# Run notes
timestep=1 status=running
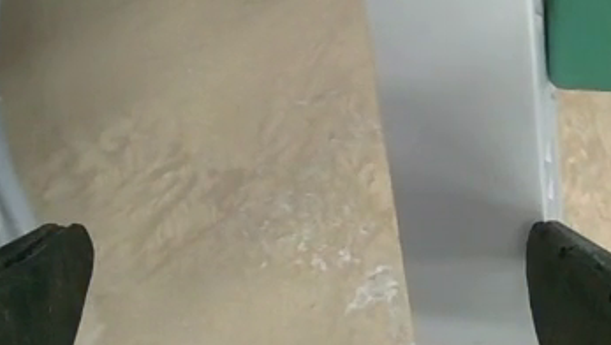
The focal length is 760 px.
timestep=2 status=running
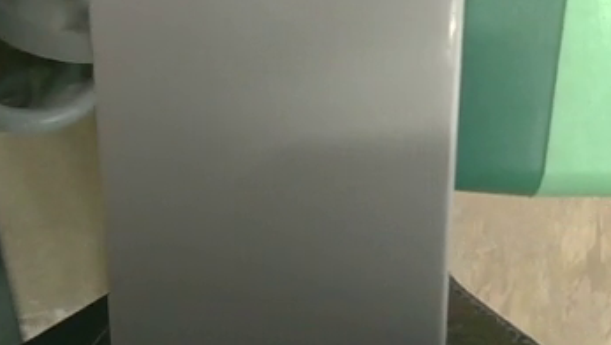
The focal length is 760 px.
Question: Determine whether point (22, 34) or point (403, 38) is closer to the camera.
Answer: point (403, 38)

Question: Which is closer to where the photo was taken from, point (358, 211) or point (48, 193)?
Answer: point (358, 211)

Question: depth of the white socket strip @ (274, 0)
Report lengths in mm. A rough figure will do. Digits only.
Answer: 61

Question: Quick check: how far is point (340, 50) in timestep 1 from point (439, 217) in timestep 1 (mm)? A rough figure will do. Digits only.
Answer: 215

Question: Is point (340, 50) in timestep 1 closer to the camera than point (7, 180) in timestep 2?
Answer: No

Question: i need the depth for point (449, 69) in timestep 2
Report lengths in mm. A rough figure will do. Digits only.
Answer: 62

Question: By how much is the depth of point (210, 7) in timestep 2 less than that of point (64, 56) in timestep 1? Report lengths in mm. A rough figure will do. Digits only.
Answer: 233

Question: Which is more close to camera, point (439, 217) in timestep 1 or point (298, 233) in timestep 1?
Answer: point (439, 217) in timestep 1

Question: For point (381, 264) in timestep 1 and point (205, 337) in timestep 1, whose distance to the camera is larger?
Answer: point (381, 264) in timestep 1

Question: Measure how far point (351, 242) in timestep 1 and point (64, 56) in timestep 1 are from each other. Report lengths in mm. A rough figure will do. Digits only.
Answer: 153

